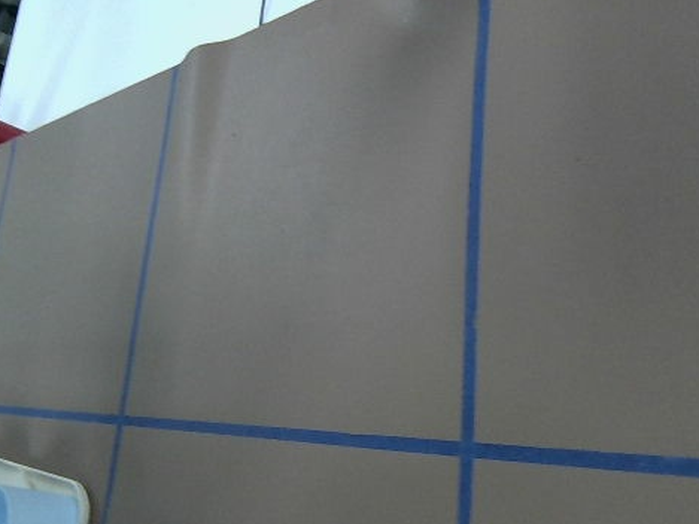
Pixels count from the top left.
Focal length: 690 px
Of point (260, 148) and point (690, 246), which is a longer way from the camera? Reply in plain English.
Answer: Point (260, 148) is the farther one.
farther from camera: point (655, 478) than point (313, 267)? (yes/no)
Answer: no
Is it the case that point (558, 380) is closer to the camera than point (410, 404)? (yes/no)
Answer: yes
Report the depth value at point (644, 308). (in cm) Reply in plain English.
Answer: 38.9cm from the camera.
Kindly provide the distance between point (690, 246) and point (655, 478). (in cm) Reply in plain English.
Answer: The distance is about 12.9cm.
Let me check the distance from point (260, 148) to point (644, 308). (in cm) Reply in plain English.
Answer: Estimated: 39.1cm.
